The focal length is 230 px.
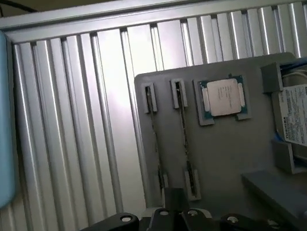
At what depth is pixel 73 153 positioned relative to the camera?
0.299 m

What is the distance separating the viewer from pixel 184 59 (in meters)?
0.294

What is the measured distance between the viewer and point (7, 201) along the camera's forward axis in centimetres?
26.5

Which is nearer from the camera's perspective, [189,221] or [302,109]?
[189,221]

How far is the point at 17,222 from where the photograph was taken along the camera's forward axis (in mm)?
301

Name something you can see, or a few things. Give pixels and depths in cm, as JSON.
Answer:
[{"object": "slatted table", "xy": [86, 113], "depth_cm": 29.7}, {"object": "square silver processor chip", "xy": [226, 97], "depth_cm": 27.4}, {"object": "tray", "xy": [226, 158], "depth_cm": 28.9}]

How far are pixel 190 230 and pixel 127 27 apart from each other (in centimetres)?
26.3

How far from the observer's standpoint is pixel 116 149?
0.298 meters

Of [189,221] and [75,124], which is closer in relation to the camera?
[189,221]

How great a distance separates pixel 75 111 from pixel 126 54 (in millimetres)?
100

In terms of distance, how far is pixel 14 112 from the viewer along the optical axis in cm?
27.8

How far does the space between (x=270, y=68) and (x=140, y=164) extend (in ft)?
0.648

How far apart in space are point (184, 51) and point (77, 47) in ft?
0.462

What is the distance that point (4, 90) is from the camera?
0.265 meters

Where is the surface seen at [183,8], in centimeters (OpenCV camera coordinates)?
(4.0, -13.9, 29.3)

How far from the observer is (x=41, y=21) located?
293 millimetres

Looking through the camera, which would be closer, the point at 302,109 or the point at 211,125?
the point at 302,109

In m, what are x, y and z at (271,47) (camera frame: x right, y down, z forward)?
(0.154, -0.089, 0.293)
